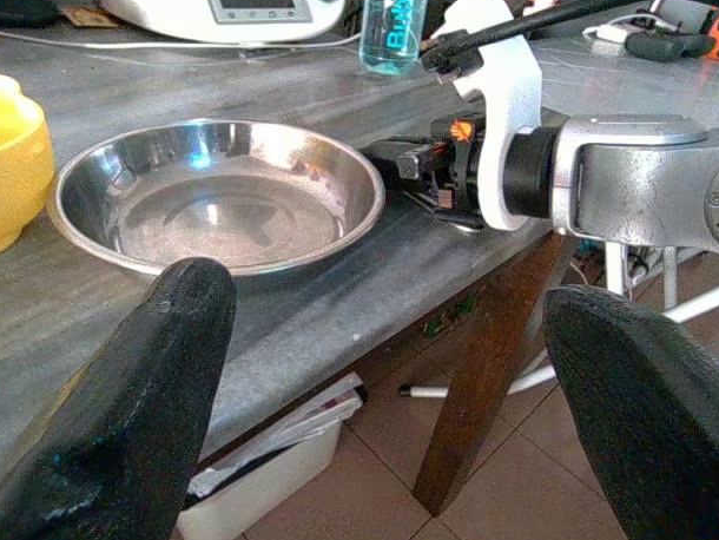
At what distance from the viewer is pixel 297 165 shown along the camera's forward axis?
0.294 m

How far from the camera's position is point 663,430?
0.218ft

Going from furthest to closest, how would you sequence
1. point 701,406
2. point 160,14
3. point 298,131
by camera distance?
point 160,14
point 298,131
point 701,406

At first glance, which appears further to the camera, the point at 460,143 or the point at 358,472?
the point at 358,472

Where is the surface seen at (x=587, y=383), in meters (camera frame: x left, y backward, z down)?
(-0.041, -0.086, 0.021)

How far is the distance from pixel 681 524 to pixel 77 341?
0.655ft

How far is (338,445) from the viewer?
3.105 ft

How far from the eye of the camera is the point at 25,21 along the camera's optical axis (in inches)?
20.86

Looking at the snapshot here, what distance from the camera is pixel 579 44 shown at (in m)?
0.816

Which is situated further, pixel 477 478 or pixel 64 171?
pixel 477 478

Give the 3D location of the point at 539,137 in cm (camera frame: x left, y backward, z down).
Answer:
(-8.7, -23.1, -6.5)

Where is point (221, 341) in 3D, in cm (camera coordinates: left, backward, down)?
(2.7, -9.3, 1.4)

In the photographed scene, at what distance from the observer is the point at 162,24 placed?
1.649 ft

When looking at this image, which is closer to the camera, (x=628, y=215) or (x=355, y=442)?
(x=628, y=215)

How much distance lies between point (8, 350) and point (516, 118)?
0.245m

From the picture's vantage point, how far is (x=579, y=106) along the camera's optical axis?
513 millimetres

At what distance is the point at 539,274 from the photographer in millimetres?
511

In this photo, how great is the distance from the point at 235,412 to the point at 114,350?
0.389 ft

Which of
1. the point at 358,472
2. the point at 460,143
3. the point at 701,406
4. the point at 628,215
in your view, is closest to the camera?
the point at 701,406

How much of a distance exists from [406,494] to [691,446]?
91.6 cm

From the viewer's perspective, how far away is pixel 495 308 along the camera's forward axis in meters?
0.571

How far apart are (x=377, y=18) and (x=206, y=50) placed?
19.8 centimetres

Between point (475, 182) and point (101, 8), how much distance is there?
594mm
